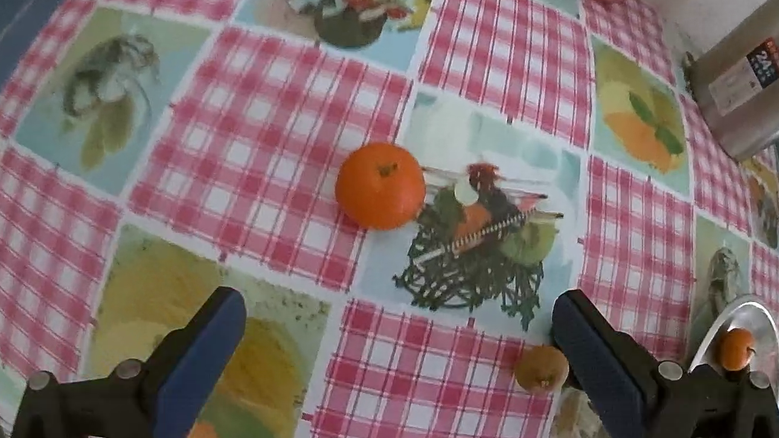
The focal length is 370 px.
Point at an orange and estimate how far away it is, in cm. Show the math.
Position in the image: (381, 185)
Endpoints: (336, 186), (425, 186)
Apparent size = 425 - 336 = 89 px
True size ~ 3.8 cm
Depth = focal length * true size / apparent size = 370 * 3.8 / 89 = 15.8 cm
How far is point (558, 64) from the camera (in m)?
0.236
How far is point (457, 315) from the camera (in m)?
0.170
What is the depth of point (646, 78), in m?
0.262
